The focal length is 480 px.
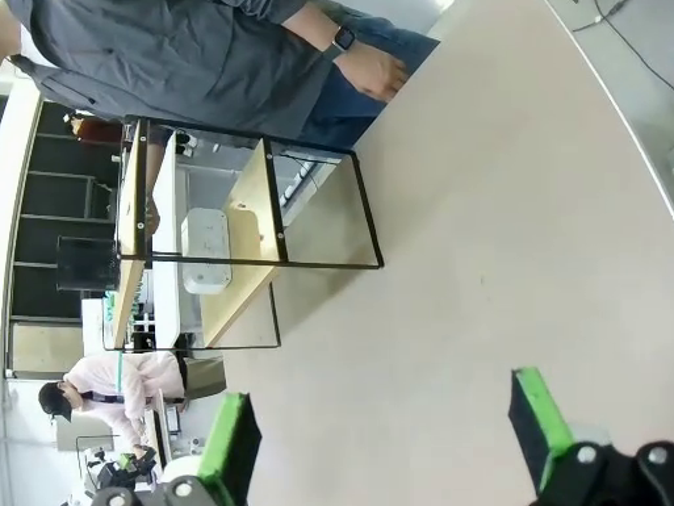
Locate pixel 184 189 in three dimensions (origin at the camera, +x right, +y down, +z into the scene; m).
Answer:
(-0.745, -0.304, 2.205)

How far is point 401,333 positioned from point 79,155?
690.6 centimetres

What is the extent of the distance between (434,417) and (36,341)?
19.830 feet

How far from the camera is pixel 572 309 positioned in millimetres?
404

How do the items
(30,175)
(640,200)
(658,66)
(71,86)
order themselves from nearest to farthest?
1. (640,200)
2. (71,86)
3. (658,66)
4. (30,175)

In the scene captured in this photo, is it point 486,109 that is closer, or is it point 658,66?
point 486,109

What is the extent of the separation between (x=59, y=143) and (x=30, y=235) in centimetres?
149.7

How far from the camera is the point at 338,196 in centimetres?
78.5

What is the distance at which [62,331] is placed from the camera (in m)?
5.290

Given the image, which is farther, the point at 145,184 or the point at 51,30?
the point at 51,30

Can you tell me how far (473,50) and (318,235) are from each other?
43.3 cm

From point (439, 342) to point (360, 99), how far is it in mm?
530

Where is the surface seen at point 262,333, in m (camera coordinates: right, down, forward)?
(-0.171, 0.182, 1.054)

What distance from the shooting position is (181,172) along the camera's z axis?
220.8 cm

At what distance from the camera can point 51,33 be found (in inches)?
24.78

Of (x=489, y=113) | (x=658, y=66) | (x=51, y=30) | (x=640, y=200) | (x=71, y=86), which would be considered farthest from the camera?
(x=658, y=66)

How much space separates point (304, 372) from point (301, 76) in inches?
21.62

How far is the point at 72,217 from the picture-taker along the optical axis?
19.064ft

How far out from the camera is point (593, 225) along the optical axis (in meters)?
0.386

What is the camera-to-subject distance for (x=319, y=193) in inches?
33.14

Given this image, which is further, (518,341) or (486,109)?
(486,109)

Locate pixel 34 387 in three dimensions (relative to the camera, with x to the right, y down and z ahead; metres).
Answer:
(-3.771, 1.656, 4.841)

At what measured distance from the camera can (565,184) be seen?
16.32 inches
